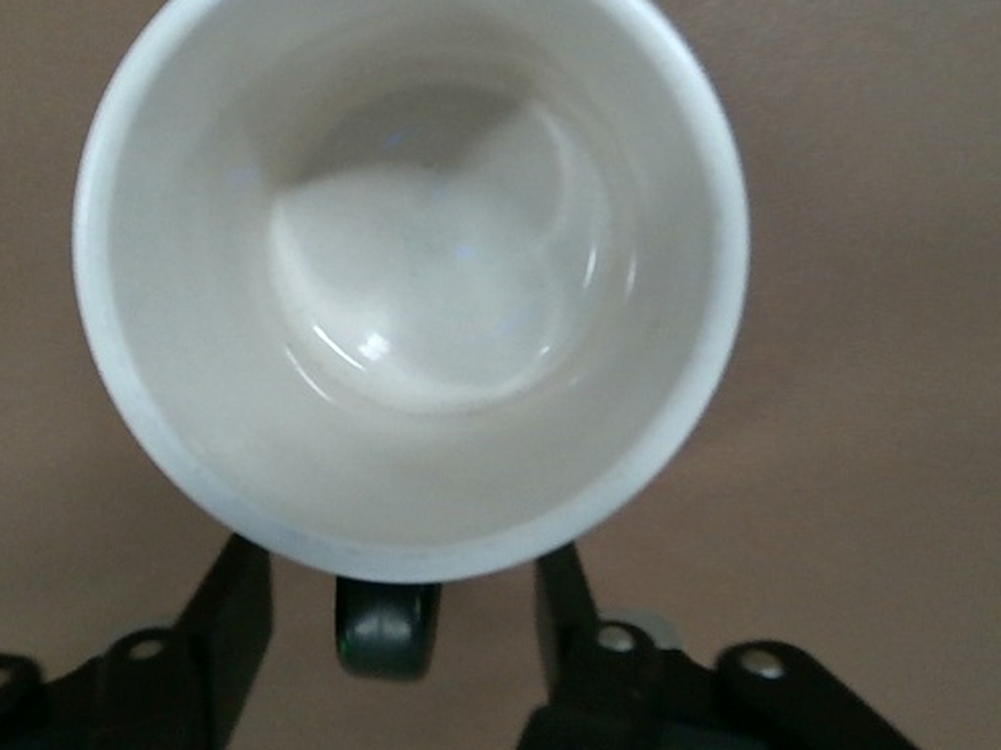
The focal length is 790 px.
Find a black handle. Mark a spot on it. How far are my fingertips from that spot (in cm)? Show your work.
Where the fingertips would meet: pixel (401, 563), depth ≈ 16.4 cm
Black handle: pixel (386, 630), depth ≈ 14.2 cm
Ahead = object depth - fingertip depth = 14.2 - 16.4 = -2.2 cm
Right of the fingertips ≈ -0.1 cm
Down from the fingertips ≈ 0.4 cm
Distance = sqrt(ahead^2 + right^2 + down^2) = sqrt((-2.2)^2 + (-0.1)^2 + 0.4^2) = 2.2 cm
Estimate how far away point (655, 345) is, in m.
0.133
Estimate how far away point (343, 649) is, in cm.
14.3
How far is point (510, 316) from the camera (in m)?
0.191
